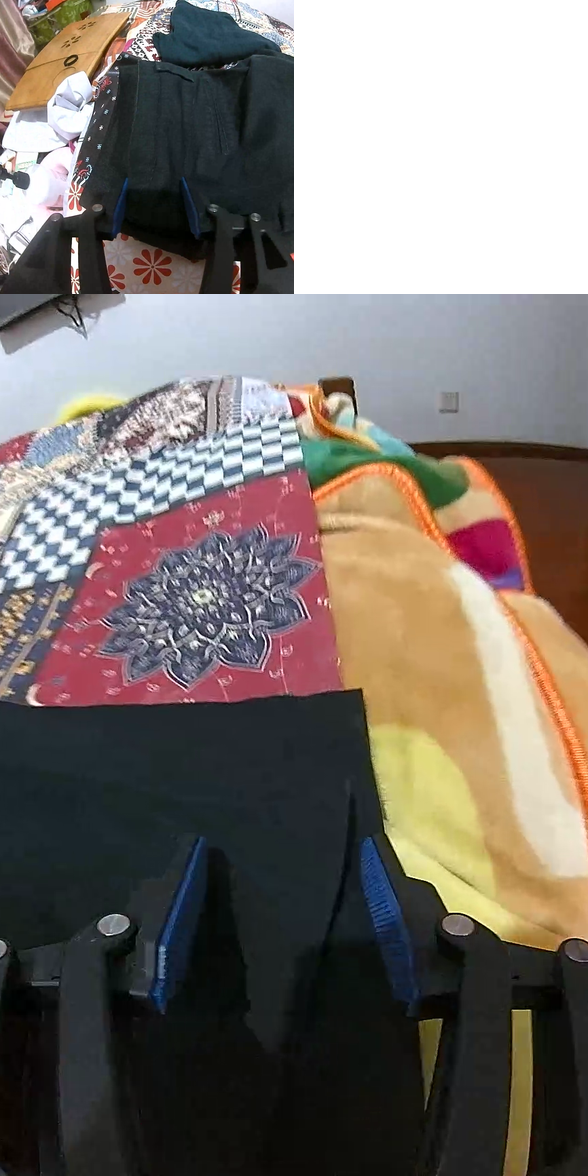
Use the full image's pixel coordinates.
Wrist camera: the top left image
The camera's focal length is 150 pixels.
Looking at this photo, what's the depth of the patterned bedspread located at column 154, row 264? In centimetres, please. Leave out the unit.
10.3
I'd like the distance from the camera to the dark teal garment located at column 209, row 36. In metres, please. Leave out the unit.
0.216
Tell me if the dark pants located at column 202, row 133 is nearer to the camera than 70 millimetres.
Nope.
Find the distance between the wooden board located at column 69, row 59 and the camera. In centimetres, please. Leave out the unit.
30.1
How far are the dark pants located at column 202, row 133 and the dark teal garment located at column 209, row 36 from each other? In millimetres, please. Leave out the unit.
247
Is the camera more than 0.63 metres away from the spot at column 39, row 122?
Nope.
